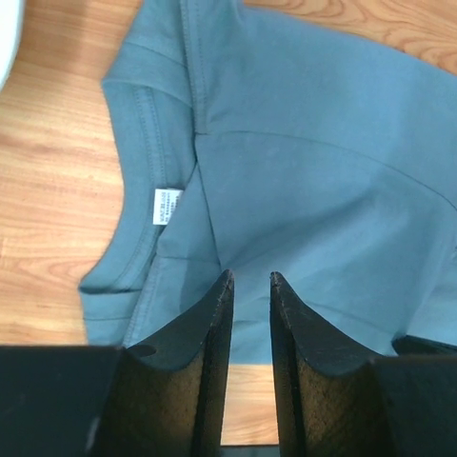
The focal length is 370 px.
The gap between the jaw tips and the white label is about 13.0 cm.
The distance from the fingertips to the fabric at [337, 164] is 16.3 cm.
